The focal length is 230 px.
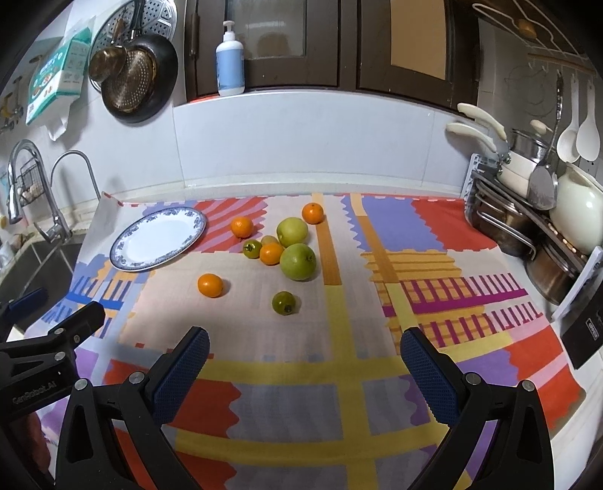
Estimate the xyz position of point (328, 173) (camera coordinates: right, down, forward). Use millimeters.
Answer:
(52, -192, 495)

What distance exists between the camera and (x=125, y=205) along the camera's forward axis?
46.8 cm

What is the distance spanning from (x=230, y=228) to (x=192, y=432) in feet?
1.142

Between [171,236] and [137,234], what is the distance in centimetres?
10.1

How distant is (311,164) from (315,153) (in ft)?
0.087

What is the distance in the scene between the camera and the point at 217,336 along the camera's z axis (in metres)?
0.244

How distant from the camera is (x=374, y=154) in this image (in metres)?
0.465

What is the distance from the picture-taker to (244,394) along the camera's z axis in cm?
19.4

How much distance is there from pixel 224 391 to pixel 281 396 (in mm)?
57

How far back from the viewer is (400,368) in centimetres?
21.4

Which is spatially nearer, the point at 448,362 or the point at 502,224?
the point at 448,362

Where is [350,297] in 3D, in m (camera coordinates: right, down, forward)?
(0.060, 0.049, 0.297)

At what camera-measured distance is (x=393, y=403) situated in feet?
0.603

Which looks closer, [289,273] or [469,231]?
[289,273]

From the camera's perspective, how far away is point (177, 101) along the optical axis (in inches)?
14.73

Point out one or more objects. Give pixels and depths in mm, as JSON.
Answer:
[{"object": "patterned cloth", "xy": [339, 369], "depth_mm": 217}, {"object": "lone tangerine", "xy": [210, 285], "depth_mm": 278}, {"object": "large apple", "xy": [298, 261], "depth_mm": 294}, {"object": "lone green fruit", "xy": [283, 302], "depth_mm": 262}]

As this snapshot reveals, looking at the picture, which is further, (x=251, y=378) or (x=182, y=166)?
(x=182, y=166)

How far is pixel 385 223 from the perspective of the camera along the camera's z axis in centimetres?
44.3
